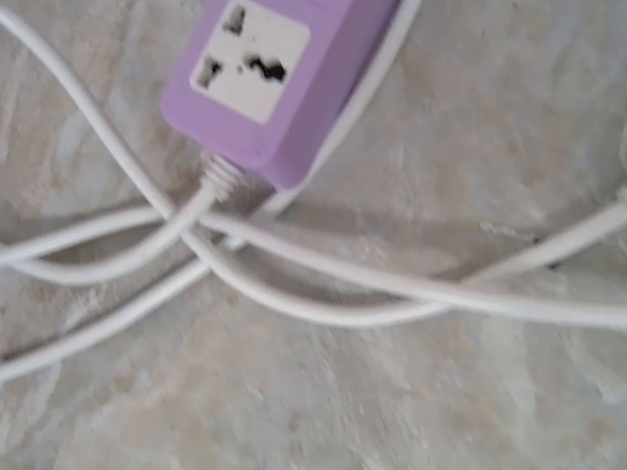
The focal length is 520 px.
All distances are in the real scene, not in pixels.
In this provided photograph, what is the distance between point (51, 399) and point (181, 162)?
0.112m

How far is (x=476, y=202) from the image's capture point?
18.2cm

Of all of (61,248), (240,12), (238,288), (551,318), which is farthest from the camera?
(61,248)

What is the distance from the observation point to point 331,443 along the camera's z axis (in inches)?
7.58

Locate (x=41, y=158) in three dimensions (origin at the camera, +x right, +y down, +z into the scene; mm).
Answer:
(-126, -34, 250)

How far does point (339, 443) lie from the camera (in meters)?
0.191

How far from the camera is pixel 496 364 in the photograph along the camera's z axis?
0.575 ft

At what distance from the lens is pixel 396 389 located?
7.33 inches

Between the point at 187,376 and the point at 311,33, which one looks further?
the point at 187,376

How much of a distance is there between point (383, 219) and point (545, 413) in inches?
3.28

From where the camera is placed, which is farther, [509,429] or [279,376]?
[279,376]

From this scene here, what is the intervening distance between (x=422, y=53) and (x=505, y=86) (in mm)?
34

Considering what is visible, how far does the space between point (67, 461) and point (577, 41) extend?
0.838 feet

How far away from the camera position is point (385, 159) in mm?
195

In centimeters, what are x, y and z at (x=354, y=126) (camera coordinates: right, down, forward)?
(1.6, -3.9, 20.1)

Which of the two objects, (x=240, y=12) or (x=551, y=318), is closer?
(x=551, y=318)

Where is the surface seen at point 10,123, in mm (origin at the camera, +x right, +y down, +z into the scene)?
(-145, -51, 259)

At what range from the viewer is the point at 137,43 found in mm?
239

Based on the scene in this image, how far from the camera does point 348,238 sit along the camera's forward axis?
7.77 inches

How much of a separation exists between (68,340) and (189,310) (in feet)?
0.189

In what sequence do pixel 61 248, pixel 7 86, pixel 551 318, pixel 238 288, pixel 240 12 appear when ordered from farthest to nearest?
pixel 7 86, pixel 61 248, pixel 238 288, pixel 240 12, pixel 551 318

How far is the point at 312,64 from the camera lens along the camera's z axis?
172mm

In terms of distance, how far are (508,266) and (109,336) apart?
0.166 m
